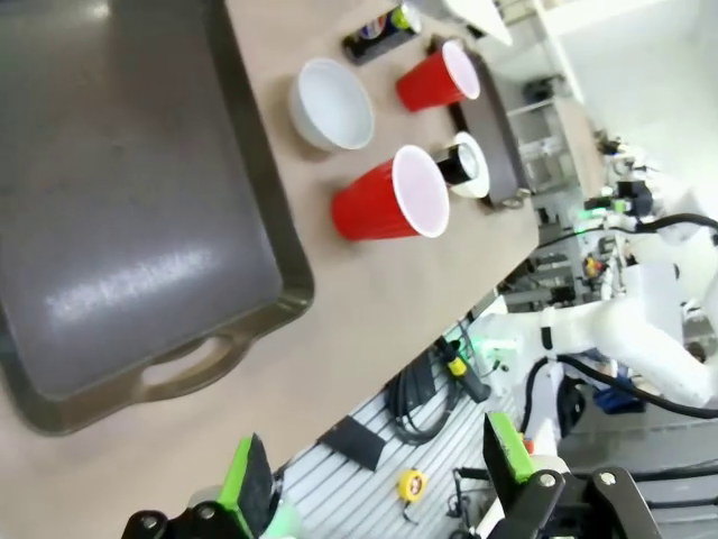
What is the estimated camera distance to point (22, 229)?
0.710 feet

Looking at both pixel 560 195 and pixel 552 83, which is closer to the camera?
pixel 560 195

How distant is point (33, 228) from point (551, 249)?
2.534 metres

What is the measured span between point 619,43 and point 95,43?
4915 millimetres

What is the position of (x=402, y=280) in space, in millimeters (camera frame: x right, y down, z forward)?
(58, 6, 539)

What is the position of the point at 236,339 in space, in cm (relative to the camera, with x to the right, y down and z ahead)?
(-10.1, 5.3, 32.4)

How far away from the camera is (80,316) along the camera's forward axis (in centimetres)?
24.4

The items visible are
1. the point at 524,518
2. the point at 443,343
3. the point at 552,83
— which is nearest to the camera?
the point at 524,518

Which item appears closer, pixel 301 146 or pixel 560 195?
pixel 301 146

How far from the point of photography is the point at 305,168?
437mm

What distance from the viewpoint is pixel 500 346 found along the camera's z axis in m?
0.937

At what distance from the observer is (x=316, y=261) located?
429 mm

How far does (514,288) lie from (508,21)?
2788 mm

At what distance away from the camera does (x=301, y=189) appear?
0.429 meters

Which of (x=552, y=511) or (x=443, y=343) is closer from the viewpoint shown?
(x=552, y=511)

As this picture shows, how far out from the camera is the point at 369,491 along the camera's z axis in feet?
2.075

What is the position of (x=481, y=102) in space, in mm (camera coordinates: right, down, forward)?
(295, -414, 886)

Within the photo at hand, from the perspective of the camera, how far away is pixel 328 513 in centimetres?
55.6

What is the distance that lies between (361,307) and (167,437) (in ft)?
0.858

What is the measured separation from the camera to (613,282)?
2.462 m

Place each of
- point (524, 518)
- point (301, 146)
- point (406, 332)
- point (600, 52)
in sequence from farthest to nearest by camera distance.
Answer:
point (600, 52), point (406, 332), point (301, 146), point (524, 518)

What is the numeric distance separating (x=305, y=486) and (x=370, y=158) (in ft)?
1.548

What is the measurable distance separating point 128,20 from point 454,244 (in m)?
0.565
